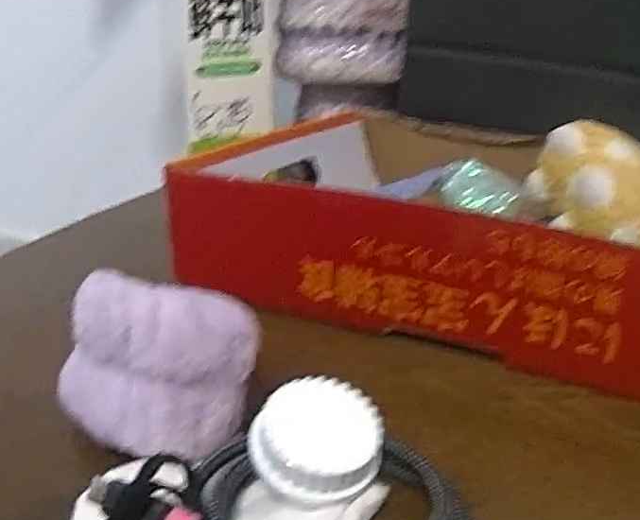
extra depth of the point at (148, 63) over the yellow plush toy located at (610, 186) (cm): 50.0
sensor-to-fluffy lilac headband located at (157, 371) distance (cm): 23.3
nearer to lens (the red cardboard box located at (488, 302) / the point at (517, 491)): point at (517, 491)
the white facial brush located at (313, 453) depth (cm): 19.8
